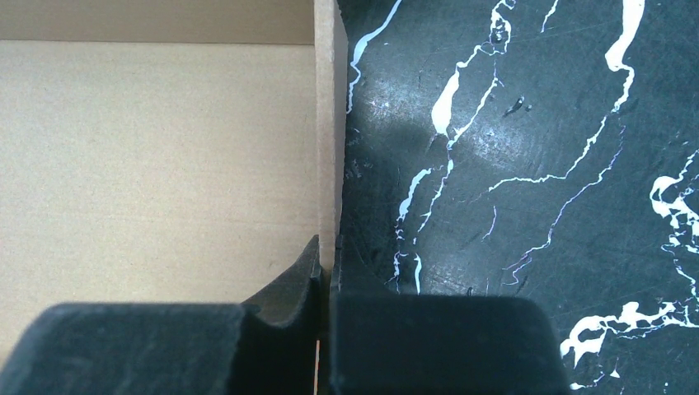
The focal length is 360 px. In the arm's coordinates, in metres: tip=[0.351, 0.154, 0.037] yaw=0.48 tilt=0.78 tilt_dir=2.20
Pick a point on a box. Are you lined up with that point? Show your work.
Box: at (173, 96)
Where the gripper would land if it went straight down: (338, 234)
Gap right in the image: about -0.076 m
Gap up in the image: about 0.064 m
Image right, in the arm's axes = (cos(yaw), sin(yaw)) = (cos(0.48), sin(0.48)) = (0.887, 0.462)
Image up, in the arm's axes = (-sin(yaw), cos(yaw)) = (-0.462, 0.887)
Move = gap right * image right + gap up * image up = -0.076 * (0.887, 0.462) + 0.064 * (-0.462, 0.887) = (-0.097, 0.022) m
Goal = tip + move = (0.351, 0.154) + (-0.097, 0.022) = (0.254, 0.176) m
Length of the move = sqrt((-0.097)^2 + 0.022^2) = 0.099 m
Lined up (within 0.02 m)? 0.099 >= 0.02, so no
